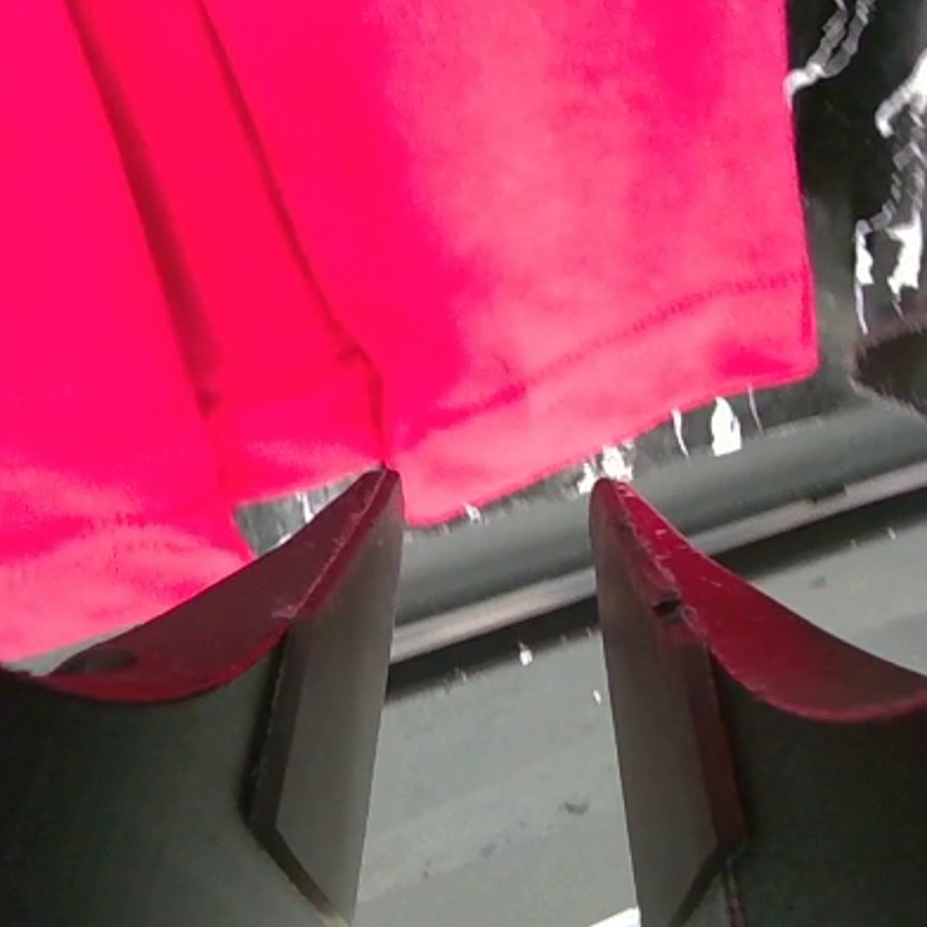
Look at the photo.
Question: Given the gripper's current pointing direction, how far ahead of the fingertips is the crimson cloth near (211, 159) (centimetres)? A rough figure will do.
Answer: 3 centimetres

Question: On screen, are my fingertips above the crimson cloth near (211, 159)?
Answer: no

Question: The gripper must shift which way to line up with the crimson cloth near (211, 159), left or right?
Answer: left

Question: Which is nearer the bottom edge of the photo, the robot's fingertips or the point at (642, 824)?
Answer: the point at (642, 824)

